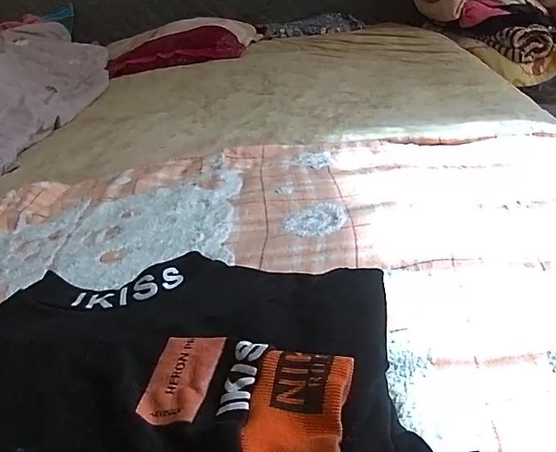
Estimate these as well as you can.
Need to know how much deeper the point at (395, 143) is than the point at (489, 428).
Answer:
About 0.420 m.
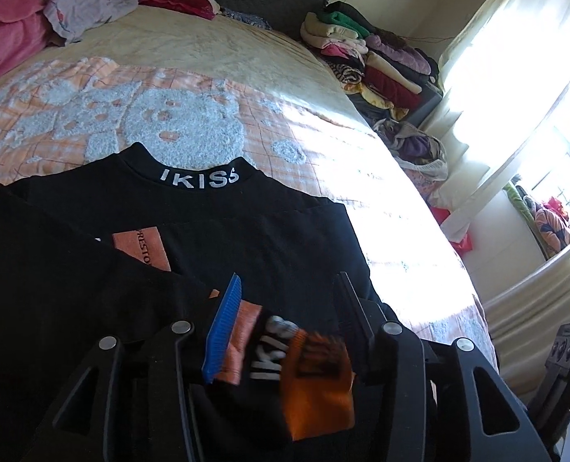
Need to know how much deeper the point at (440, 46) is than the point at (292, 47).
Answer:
About 0.272 m.
